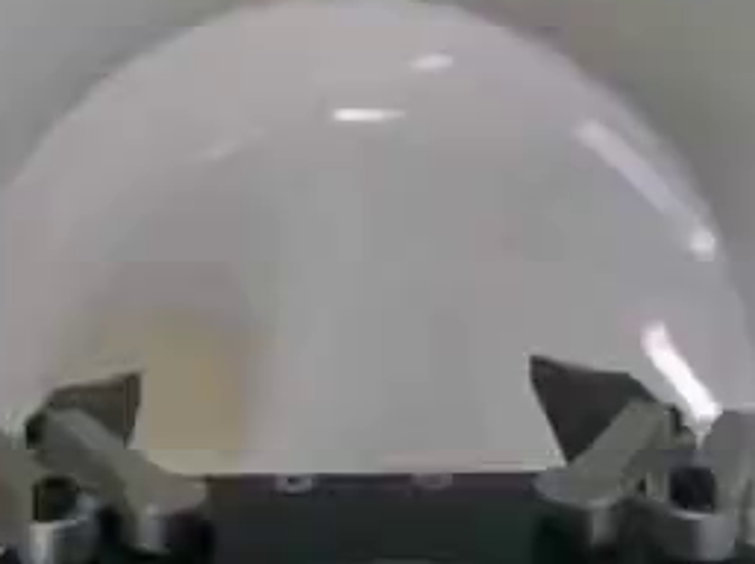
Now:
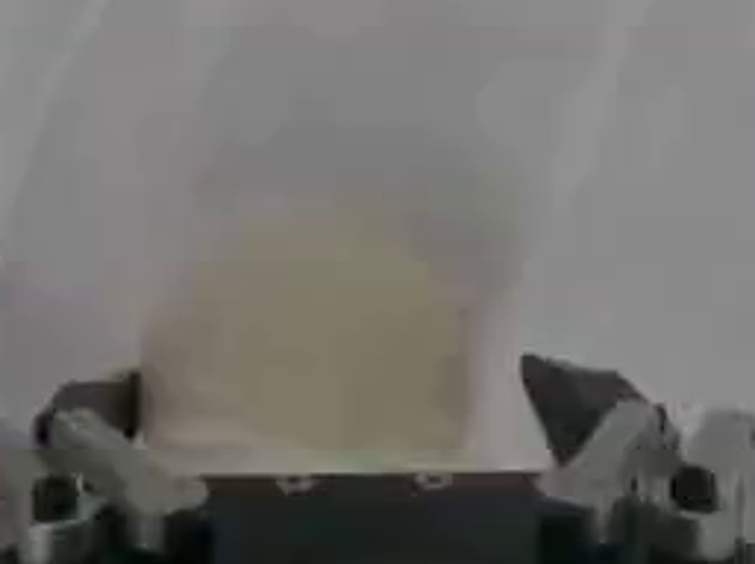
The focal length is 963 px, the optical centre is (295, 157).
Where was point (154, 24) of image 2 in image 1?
[42, 201]
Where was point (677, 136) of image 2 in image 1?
[361, 257]
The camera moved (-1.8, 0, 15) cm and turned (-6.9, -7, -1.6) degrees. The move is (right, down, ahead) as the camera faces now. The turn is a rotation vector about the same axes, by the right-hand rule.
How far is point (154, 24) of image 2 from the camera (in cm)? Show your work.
In image 1: (42, 201)
Lens distortion: small
Without the rotation = (42, 201) rotated by (6.9, 7, 1.6) degrees = (165, 80)
Parallax in y = 80 − 24 = 56 px
Pixels from centre = 80 − 157 = -77 px
Depth = (focal length × move down − pixels from centre × move ahead) ÷ parallax = (963 × 0 − (-77) × 15) ÷ 56 = (0 − (-1155)) ÷ 56 = 1155 ÷ 56 = 20.6 cm
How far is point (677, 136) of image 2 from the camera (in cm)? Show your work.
In image 1: (361, 257)
Lens distortion: small
Without the rotation = (361, 257) rotated by (6.9, 7, 1.6) degrees = (479, 145)
Parallax in x = 479 − 677 = -198 px
Pixels from centre = 479 − 295 = 184 px
Depth = (focal length × move right − pixels from centre × move ahead) ÷ parallax = (963 × (-1.8) − 184 × 15) ÷ (-198) = (-1733.4 − 2760) ÷ (-198) = -4493.4 ÷ (-198) = 22.7 cm
